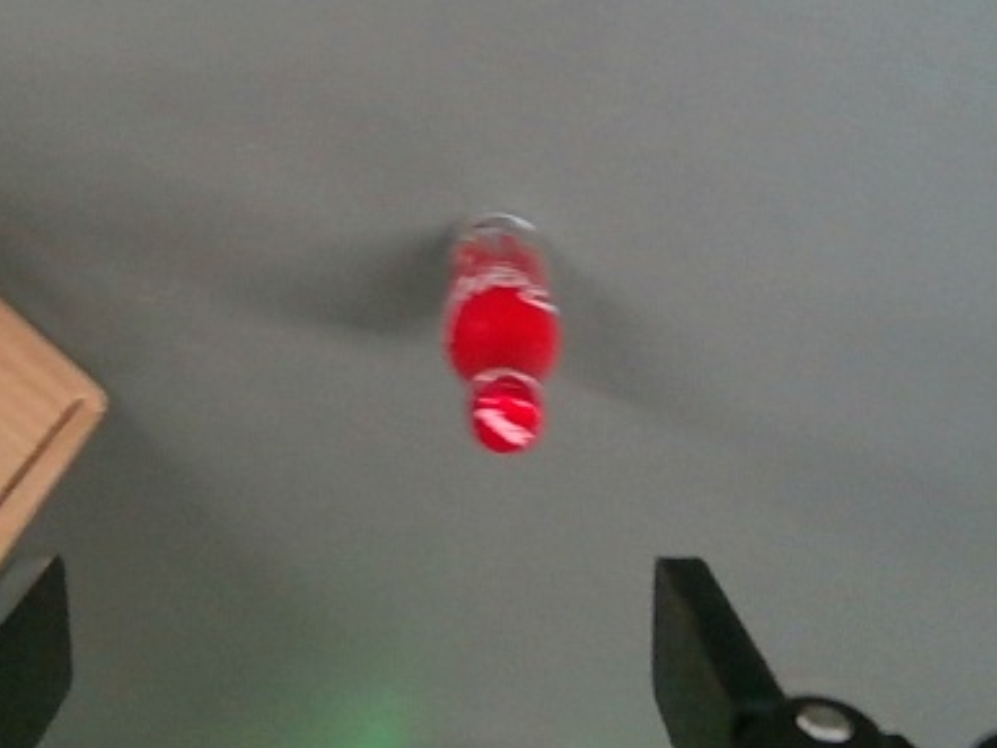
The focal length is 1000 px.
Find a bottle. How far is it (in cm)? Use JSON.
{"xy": [498, 311], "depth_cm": 45.6}
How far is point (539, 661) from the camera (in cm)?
66.2
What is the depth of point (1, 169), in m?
0.559
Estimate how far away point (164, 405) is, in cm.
60.7
